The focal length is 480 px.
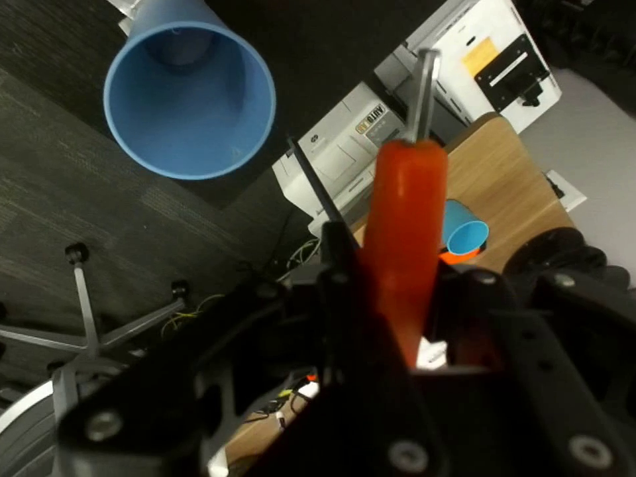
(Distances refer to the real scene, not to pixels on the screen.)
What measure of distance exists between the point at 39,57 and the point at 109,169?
115.6 centimetres

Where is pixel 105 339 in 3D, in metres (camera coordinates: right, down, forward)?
(-0.767, 0.365, 1.713)

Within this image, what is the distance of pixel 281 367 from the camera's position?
126mm

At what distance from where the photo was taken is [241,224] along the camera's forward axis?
1.691 meters

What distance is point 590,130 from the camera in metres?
1.348

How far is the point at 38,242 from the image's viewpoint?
1518 millimetres

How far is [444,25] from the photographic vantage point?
1.030 metres

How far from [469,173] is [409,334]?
0.773 meters

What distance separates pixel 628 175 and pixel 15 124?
1.590 m

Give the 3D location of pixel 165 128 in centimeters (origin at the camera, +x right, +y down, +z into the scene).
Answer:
(-9.9, -7.2, 30.9)

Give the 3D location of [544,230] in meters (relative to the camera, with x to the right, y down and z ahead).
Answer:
(0.469, -0.016, 1.030)

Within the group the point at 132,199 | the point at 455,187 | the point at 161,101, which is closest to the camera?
the point at 161,101

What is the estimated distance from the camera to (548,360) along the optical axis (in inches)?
3.72

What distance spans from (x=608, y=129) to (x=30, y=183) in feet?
5.303

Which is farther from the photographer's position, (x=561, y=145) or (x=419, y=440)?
(x=561, y=145)

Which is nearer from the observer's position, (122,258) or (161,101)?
(161,101)

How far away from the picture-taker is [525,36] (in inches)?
42.17

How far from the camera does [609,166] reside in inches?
50.47

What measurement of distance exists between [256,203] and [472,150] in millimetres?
937

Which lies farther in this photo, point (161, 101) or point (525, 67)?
point (525, 67)

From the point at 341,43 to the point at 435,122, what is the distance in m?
0.893

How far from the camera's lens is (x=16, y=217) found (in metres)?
1.436

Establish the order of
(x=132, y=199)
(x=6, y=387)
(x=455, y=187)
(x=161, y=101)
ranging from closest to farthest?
(x=161, y=101)
(x=455, y=187)
(x=132, y=199)
(x=6, y=387)
